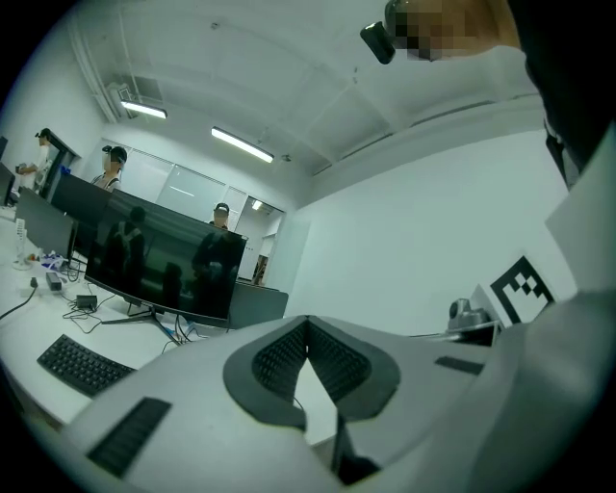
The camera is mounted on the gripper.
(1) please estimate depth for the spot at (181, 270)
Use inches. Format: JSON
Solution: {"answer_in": 16.8}
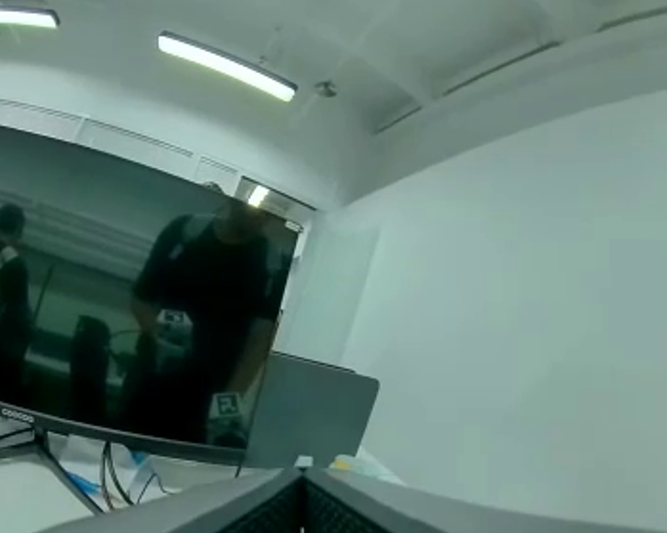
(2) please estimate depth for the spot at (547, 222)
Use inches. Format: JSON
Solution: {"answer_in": 49.8}
